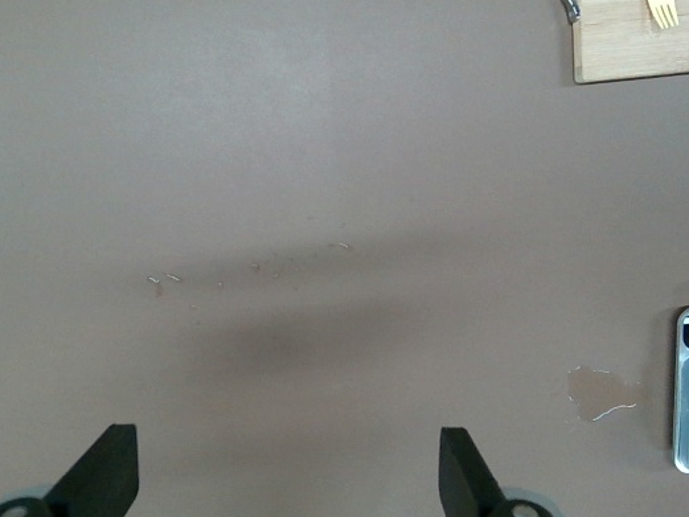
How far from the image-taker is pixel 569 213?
1.850ft

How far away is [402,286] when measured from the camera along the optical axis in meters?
0.56

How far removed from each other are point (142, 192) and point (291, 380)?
257mm

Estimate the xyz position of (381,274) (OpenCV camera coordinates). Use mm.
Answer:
(39, 17, 557)

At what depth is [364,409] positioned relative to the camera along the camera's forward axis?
58.6cm

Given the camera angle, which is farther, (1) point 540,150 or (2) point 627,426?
(2) point 627,426

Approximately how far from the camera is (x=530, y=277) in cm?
57.4

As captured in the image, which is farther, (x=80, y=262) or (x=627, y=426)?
(x=627, y=426)

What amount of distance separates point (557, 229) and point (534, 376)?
0.17 m

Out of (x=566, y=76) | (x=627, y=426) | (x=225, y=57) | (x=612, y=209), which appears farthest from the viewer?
(x=627, y=426)

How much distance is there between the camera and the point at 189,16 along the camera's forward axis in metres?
0.48

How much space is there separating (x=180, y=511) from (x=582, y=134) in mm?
614

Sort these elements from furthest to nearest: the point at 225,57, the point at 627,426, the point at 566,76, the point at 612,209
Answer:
the point at 627,426 → the point at 612,209 → the point at 566,76 → the point at 225,57

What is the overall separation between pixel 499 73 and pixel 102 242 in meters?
0.45

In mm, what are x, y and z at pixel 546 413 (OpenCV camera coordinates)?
(235, 180, 610)

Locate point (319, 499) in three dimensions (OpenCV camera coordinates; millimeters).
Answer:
(-30, 282, 604)

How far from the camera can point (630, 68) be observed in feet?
1.76

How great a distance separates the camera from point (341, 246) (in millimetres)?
546

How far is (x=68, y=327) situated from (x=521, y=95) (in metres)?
0.54

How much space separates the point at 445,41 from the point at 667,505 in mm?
616

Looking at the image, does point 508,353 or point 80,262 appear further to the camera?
point 508,353

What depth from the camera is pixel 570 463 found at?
2.056 ft

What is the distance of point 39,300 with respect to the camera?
1.724ft
